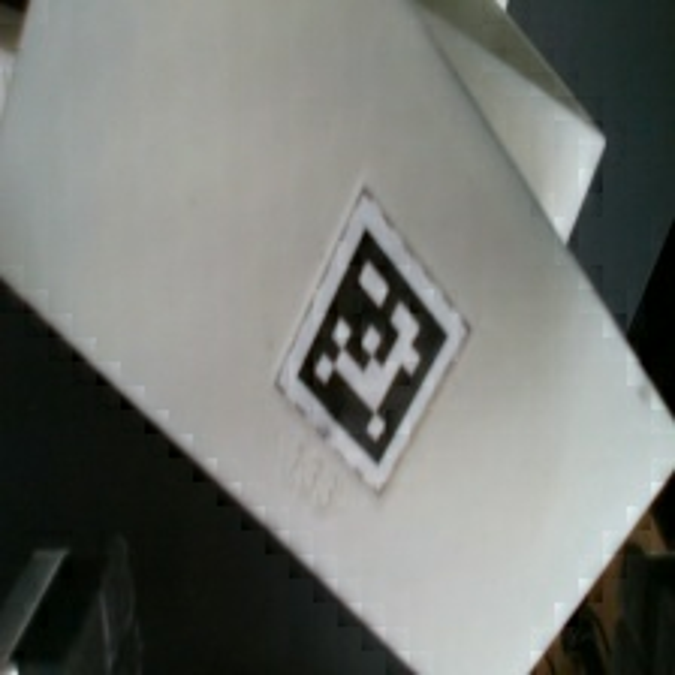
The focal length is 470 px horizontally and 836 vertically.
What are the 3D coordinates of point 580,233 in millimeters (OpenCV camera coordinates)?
(147, -34, 295)

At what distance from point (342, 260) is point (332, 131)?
0.041 ft

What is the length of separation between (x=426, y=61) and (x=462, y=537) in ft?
0.18

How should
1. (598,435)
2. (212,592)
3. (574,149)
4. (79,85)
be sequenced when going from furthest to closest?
(212,592)
(574,149)
(598,435)
(79,85)

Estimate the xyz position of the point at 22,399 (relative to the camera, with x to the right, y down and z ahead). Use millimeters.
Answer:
(-186, 22, 278)

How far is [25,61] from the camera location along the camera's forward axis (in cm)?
7.0

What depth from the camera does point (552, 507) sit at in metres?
0.10

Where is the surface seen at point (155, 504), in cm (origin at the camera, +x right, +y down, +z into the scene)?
(-12.4, 6.5, 31.8)

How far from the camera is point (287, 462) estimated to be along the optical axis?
9.0 centimetres

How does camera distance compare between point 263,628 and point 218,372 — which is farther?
point 263,628

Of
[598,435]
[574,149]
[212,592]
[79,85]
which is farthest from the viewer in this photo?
[212,592]

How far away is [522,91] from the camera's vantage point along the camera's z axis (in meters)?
0.12

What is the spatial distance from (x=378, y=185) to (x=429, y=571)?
4.9cm

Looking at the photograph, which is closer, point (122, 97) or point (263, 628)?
point (122, 97)

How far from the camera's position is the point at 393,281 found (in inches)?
3.22

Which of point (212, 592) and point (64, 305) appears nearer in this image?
point (64, 305)

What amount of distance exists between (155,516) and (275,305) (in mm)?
276

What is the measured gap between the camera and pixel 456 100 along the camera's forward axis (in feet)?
0.25

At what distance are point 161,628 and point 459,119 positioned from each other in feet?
1.15

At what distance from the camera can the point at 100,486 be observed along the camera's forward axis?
0.31 metres

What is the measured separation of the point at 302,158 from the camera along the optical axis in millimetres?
75

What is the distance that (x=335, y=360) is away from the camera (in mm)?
85

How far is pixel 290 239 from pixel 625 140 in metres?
0.27
